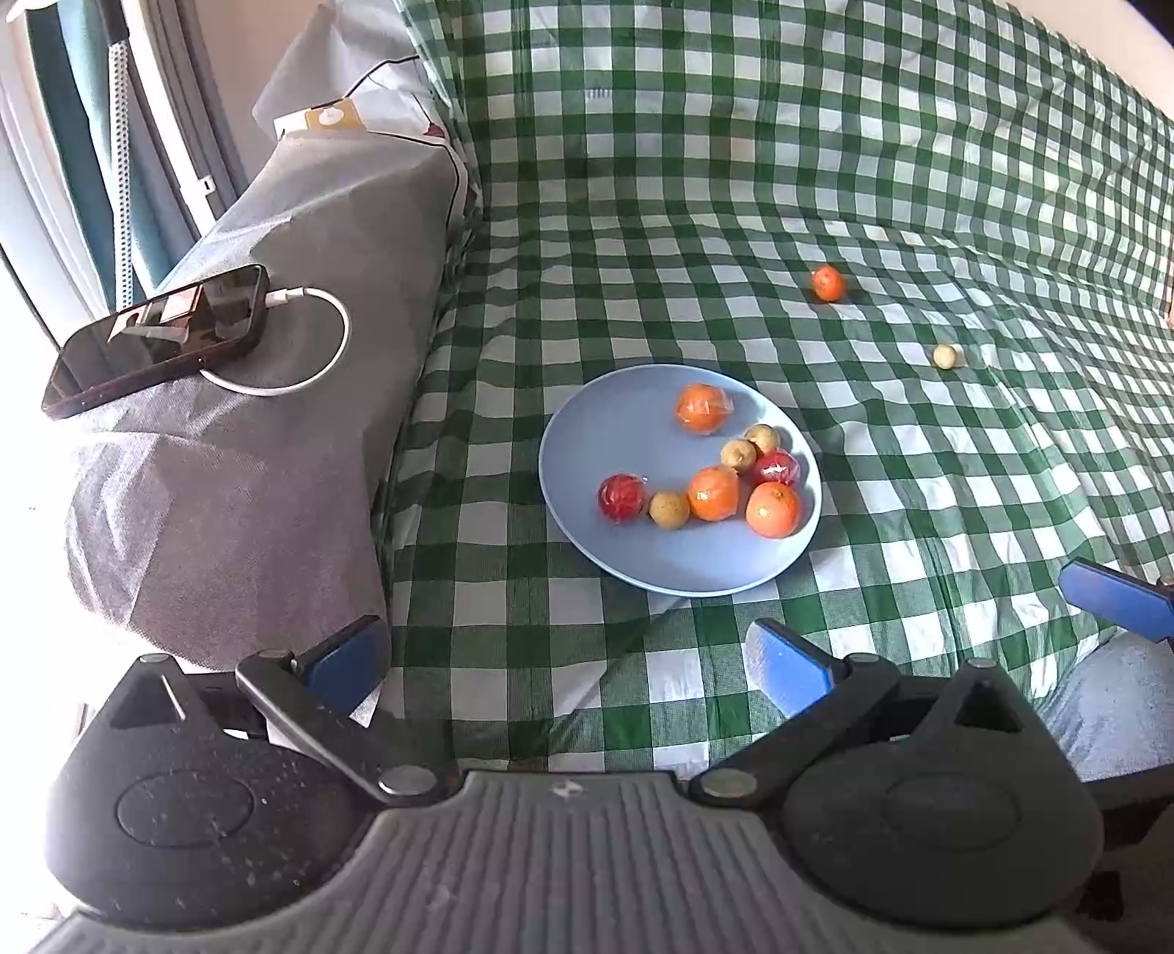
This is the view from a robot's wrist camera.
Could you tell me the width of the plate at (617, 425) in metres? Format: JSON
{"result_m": 0.192}
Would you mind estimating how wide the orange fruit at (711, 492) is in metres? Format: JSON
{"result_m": 0.033}
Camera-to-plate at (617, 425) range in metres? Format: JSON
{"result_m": 0.394}
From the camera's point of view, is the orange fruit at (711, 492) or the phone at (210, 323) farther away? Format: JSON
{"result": "orange fruit"}
